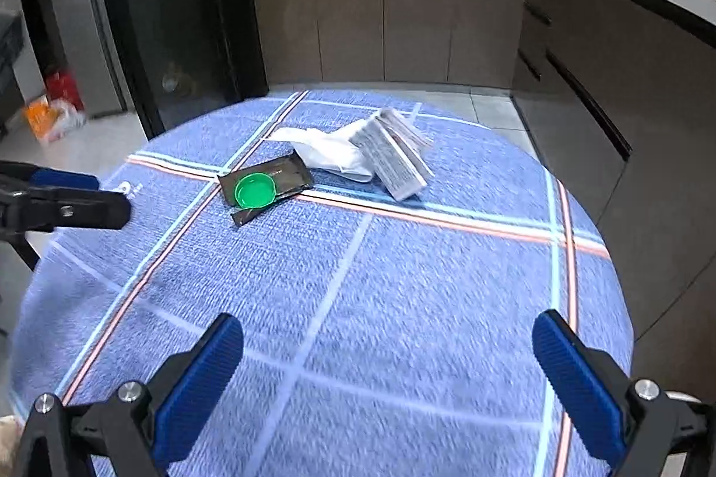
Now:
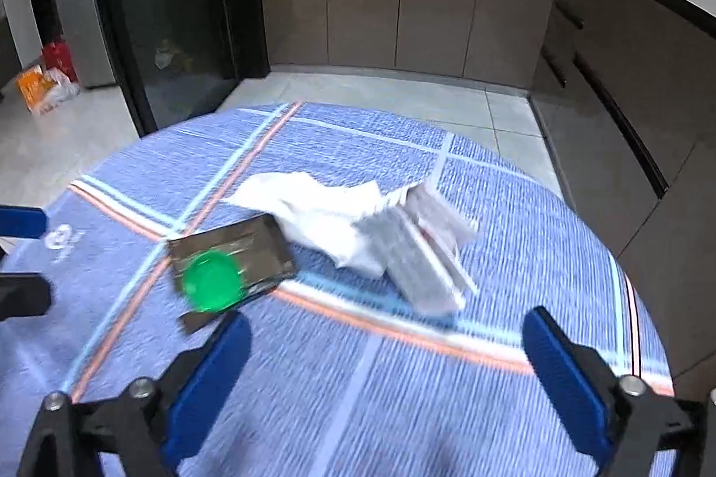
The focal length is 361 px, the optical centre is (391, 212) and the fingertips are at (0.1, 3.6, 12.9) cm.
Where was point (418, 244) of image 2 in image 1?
[390, 143]
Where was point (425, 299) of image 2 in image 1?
[399, 184]
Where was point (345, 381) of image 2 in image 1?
[348, 241]
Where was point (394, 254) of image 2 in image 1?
[376, 155]
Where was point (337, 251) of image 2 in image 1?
[340, 164]
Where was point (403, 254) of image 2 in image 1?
[382, 152]
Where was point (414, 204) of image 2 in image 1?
[386, 121]
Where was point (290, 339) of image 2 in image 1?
[309, 221]
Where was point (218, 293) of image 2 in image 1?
[260, 199]
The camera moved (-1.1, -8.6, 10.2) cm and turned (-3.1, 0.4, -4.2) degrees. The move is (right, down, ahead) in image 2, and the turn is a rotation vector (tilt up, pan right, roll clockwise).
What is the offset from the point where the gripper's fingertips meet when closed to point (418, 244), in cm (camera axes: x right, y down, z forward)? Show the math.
In image 1: (390, 143)
Lens distortion: small
Without the rotation = (390, 143) rotated by (3.1, -0.4, 4.2) degrees = (393, 123)
Disparity in y = 123 - 244 = -121 px
Pixels from centre = 123 - 212 = -89 px
Depth = (focal length * move down - pixels from centre * move ahead) / disparity = (361 * (-8.6) - (-89) * 10.2) / (-121) = (-3104.6 - (-907.8)) / (-121) = -2196.8 / (-121) = 18.2 cm
Right of the camera = (x - centre x) * depth / focal length = (418 - 391) * 18.2 / 361 = 1.4 cm
Down from the camera = (y - centre y) * depth / focal length = (244 - 212) * 18.2 / 361 = 1.6 cm
Offset = (right, down, depth) - fingertips = (1.4, 1.6, 18.2) - (0.1, 3.6, 12.9) = (1.3, -2.0, 5.3) cm
Between the fingers? no
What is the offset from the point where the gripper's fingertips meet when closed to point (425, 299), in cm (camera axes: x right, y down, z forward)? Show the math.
In image 1: (399, 184)
Lens distortion: small
Without the rotation = (399, 184) rotated by (3.1, -0.4, 4.2) degrees = (399, 165)
Disparity in y = 165 - 299 = -134 px
Pixels from centre = 165 - 212 = -47 px
Depth = (focal length * move down - pixels from centre * move ahead) / disparity = (361 * (-8.6) - (-47) * 10.2) / (-134) = (-3104.6 - (-479.4)) / (-134) = -2625.2 / (-134) = 19.6 cm
Right of the camera = (x - centre x) * depth / focal length = (425 - 391) * 19.6 / 361 = 1.8 cm
Down from the camera = (y - centre y) * depth / focal length = (299 - 212) * 19.6 / 361 = 4.7 cm
Offset = (right, down, depth) - fingertips = (1.8, 4.7, 19.6) - (0.1, 3.6, 12.9) = (1.7, 1.1, 6.7) cm
Between the fingers? no
